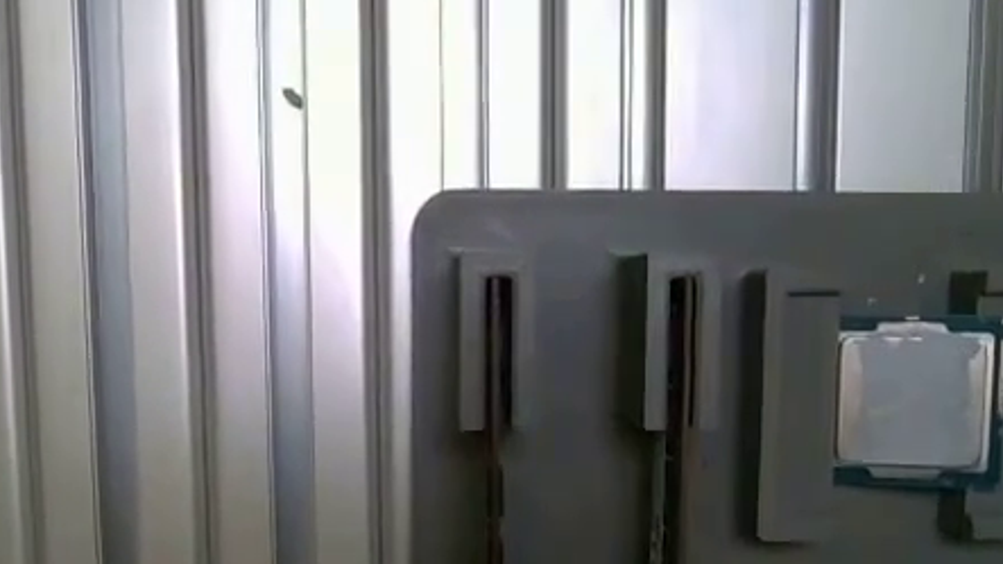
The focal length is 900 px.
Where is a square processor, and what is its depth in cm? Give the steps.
Position in the image: (918, 379)
Edge pixels: (917, 488), (924, 318)
Span in pixels = sqrt((924 - 917)**2 + (488 - 318)**2) = 170 px
Physical span ~ 3.7 cm
Distance from the camera = focal length * physical span / span in pixels = 900 * 3.7 / 170 = 19.6 cm
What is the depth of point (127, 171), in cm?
19.7
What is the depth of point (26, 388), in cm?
20.1
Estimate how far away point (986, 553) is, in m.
0.202
